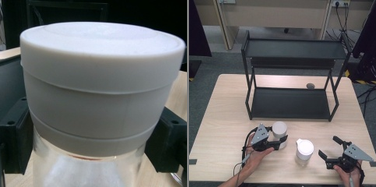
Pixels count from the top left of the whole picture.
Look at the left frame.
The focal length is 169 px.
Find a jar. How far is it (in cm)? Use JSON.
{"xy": [101, 93], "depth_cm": 5.0}
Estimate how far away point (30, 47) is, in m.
0.052
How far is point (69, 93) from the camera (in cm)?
5.1
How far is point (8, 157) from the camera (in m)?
0.074
